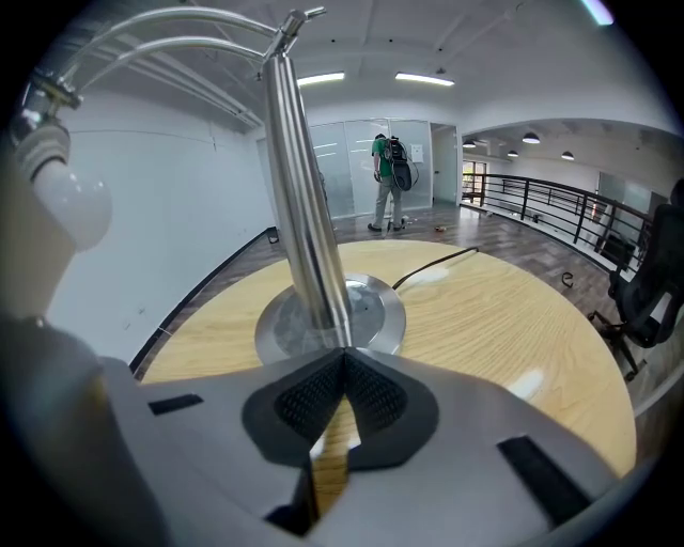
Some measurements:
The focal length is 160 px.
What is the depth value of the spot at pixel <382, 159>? around 2.14 m
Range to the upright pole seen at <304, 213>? around 0.10 m
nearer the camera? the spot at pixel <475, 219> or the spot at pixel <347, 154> the spot at pixel <475, 219>
